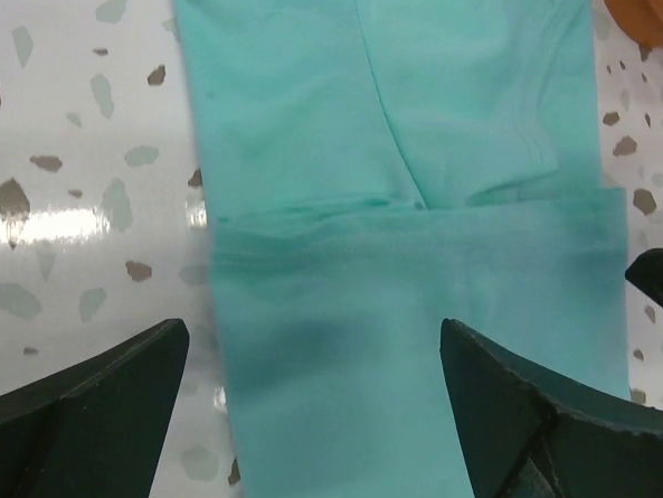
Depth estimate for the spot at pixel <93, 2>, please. 18.2 centimeters from the camera.
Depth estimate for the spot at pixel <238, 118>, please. 20.0 centimeters from the camera.
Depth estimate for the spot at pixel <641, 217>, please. 27.5 centimeters from the camera.
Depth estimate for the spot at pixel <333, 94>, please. 21.3 centimeters from the camera.
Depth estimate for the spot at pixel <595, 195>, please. 26.2 centimeters from the camera.
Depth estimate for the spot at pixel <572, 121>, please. 25.8 centimeters from the camera.
